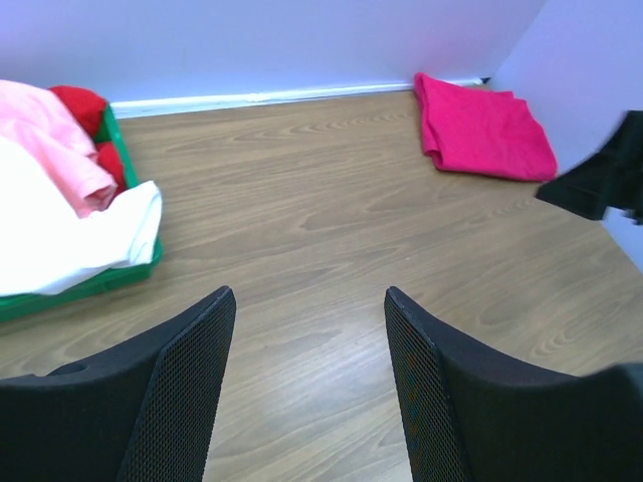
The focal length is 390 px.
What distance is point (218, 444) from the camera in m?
0.38

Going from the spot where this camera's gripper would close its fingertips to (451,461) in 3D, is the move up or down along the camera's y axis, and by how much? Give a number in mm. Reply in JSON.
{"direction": "down", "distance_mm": 21}

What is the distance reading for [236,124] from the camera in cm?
60.0

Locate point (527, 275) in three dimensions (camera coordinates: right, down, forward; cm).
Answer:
(31.3, 4.6, 60.1)

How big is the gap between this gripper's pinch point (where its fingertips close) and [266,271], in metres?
0.35

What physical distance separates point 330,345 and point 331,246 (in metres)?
0.14

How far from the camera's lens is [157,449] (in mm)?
81

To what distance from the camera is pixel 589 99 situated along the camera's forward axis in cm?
71.4

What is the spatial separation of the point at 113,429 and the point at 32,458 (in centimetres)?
1.3

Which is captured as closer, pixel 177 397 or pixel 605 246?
pixel 177 397

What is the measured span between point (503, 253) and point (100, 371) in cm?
62.8

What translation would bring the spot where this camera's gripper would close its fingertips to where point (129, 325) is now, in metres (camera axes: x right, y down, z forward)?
(-0.200, 0.066, 0.265)

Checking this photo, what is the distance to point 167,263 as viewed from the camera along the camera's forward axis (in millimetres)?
460

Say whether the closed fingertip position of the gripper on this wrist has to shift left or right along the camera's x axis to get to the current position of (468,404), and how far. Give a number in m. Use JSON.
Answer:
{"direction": "right", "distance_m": 0.029}

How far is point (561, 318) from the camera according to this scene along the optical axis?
0.57 m

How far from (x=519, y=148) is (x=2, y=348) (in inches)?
31.73

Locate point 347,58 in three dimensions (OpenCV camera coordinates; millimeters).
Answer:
(39, -320, 669)

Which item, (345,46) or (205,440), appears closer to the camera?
(205,440)

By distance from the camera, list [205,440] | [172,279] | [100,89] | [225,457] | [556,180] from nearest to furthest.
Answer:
[205,440], [225,457], [556,180], [172,279], [100,89]

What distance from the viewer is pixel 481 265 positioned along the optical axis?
1.925 feet

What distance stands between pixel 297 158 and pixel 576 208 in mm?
370

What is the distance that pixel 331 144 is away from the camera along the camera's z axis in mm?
631

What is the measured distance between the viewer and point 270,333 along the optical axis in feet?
1.48

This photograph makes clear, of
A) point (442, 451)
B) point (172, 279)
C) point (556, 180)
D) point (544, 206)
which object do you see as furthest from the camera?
point (544, 206)

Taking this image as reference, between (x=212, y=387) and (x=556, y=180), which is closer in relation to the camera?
(x=212, y=387)

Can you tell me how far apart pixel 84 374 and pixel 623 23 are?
88.0 cm

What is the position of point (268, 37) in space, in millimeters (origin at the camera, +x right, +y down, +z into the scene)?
(-81, -304, 571)
